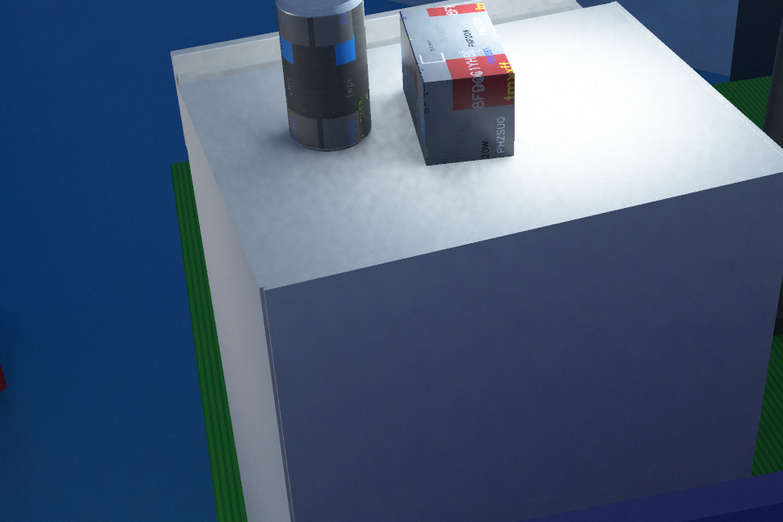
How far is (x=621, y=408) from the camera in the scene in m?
1.065

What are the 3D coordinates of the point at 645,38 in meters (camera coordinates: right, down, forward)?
(0.226, -0.198, 1.162)

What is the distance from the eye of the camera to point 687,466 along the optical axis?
1133 mm

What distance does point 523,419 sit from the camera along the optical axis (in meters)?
1.037

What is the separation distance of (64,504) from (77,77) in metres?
1.714

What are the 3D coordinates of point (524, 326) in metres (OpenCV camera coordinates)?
(0.099, 0.049, 0.981)

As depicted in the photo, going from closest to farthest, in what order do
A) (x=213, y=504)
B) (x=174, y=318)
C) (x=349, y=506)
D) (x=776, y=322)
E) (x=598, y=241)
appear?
(x=598, y=241) → (x=349, y=506) → (x=776, y=322) → (x=213, y=504) → (x=174, y=318)

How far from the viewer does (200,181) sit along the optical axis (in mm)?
1122

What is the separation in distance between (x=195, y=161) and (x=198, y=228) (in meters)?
0.820

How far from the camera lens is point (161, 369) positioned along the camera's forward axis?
269.4 cm

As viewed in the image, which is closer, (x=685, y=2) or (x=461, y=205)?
(x=461, y=205)

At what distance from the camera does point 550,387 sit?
3.368 feet

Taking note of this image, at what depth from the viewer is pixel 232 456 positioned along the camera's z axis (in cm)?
154.4

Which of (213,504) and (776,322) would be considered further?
(213,504)

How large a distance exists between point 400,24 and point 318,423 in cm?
33.3

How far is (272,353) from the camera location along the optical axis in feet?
3.029

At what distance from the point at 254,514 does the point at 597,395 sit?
1.495 ft
